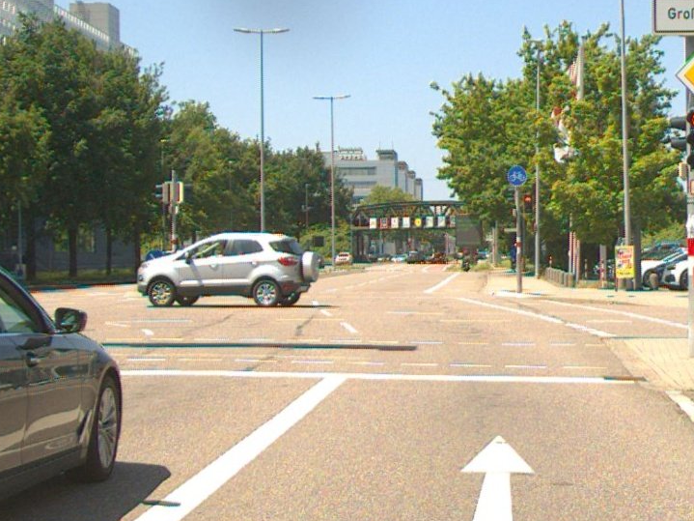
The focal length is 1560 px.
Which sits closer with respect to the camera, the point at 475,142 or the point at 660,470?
the point at 660,470

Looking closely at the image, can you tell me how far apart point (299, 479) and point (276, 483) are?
18cm

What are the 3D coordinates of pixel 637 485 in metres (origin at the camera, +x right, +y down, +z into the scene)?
(1.90, 1.41, 10.08)

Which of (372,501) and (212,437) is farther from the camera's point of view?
(212,437)

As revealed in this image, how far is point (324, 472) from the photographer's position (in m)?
10.7

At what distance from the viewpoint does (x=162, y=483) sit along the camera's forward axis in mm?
10217

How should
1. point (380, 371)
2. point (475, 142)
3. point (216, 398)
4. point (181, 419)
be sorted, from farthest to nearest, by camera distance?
point (475, 142), point (380, 371), point (216, 398), point (181, 419)

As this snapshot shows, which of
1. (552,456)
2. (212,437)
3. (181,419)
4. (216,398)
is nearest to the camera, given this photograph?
(552,456)

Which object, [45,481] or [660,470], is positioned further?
[660,470]

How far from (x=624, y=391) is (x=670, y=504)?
6.94m

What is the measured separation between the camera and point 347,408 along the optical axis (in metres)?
14.7

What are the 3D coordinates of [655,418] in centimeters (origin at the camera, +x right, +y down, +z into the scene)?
(278, 136, 1386)

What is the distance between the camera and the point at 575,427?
43.3 feet

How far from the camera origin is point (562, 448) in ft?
38.9

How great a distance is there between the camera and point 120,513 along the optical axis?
30.0 ft

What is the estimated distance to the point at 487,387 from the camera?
55.5 ft

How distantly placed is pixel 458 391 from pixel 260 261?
20.6m

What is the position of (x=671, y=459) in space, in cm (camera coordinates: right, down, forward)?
(238, 140, 1132)

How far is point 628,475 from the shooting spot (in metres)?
10.5

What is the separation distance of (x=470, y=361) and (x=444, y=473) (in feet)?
30.9

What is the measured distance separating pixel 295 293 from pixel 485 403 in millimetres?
21476

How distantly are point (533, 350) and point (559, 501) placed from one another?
504 inches

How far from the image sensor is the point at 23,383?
8298 mm
